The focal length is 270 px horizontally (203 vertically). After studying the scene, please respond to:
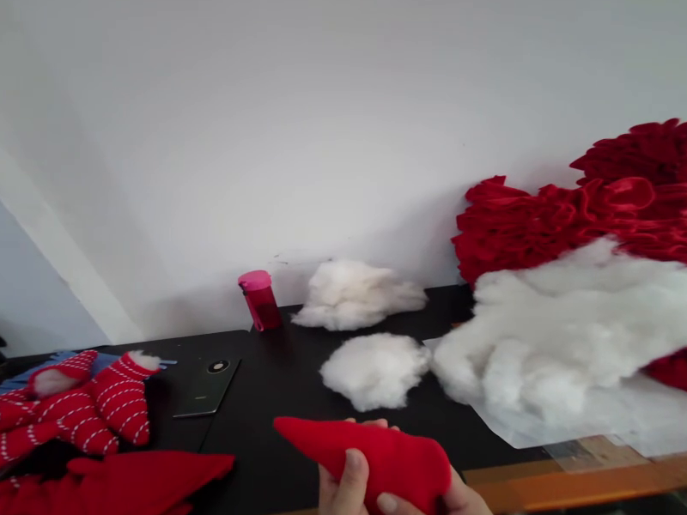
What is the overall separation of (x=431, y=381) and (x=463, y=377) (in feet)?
0.173

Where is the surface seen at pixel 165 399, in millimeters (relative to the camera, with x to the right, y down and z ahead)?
(-321, 341, 445)

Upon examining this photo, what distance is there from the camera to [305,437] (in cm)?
21.6

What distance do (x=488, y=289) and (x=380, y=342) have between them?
0.240 meters

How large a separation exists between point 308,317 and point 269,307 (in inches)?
4.52

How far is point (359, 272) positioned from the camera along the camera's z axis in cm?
60.3

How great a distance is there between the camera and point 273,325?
67.6 cm

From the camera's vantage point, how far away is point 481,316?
46.8cm

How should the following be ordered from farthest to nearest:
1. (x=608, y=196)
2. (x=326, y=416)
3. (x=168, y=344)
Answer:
1. (x=168, y=344)
2. (x=608, y=196)
3. (x=326, y=416)

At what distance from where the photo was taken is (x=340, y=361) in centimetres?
44.2

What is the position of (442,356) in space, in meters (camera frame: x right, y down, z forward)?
(0.158, 0.214, 0.424)

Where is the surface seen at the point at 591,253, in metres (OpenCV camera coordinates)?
(0.365, -0.006, 0.418)

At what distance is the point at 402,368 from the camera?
402 mm

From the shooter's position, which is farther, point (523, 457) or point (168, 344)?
point (168, 344)

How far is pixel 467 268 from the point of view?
691 millimetres

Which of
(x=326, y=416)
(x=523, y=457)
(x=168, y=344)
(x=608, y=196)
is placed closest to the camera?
(x=523, y=457)

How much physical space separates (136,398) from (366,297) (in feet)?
1.578

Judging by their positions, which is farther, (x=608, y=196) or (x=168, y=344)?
(x=168, y=344)

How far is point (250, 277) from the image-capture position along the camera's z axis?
61.8 centimetres

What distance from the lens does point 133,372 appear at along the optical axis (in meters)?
0.455

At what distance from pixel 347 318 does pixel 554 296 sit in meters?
0.368

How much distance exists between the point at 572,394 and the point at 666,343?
14.0cm
